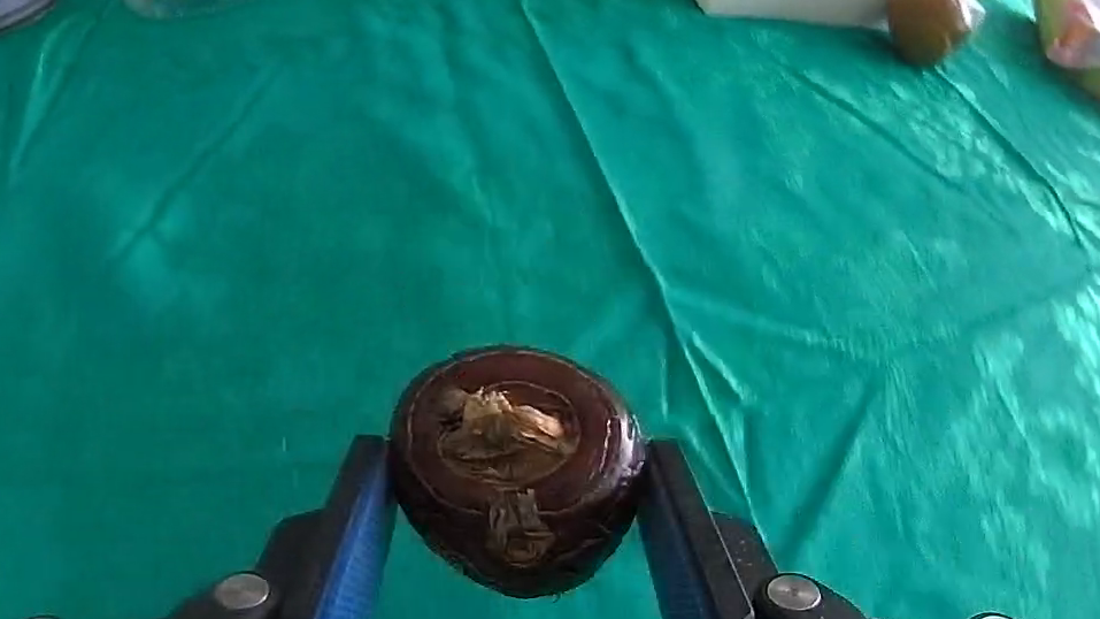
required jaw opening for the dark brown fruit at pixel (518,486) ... 1.7 in.
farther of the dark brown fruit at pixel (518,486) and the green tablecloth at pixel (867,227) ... The green tablecloth.
